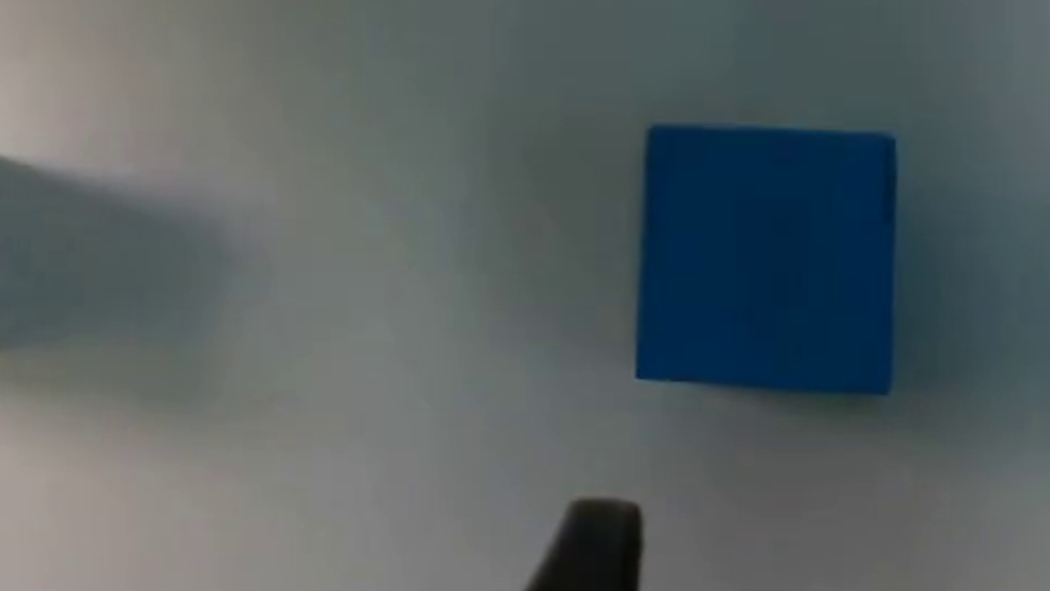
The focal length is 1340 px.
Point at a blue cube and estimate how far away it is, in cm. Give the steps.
Position in the image: (770, 259)
Opposite edges: (763, 389), (773, 129)
Apparent span = sqrt((773 - 763)**2 + (389 - 129)**2) = 260 px
Physical span ~ 5.1 cm
Distance = focal length * physical span / apparent span = 1340 * 5.1 / 260 = 26.3 cm
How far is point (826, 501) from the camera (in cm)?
30.1
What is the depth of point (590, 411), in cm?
31.1
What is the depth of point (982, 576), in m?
0.295
